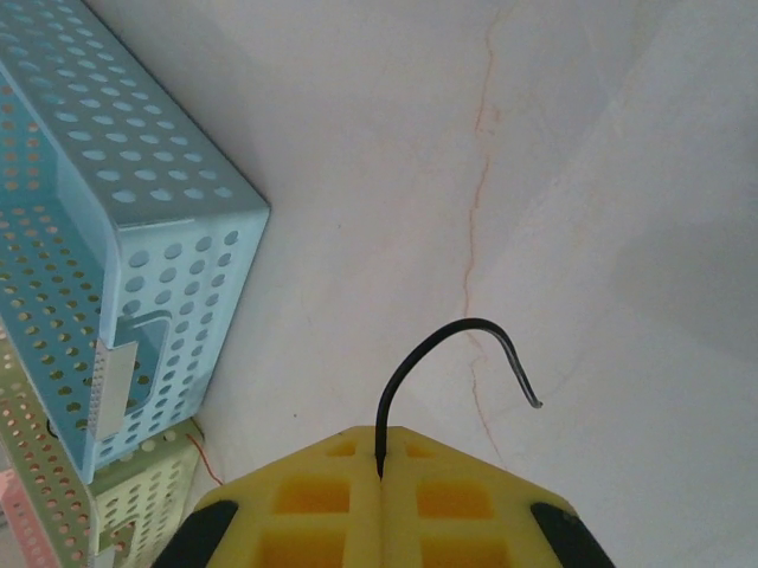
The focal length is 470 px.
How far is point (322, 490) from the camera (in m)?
0.072
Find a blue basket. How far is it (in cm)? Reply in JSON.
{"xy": [133, 225], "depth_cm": 17.7}
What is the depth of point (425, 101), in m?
0.166
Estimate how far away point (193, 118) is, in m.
0.265
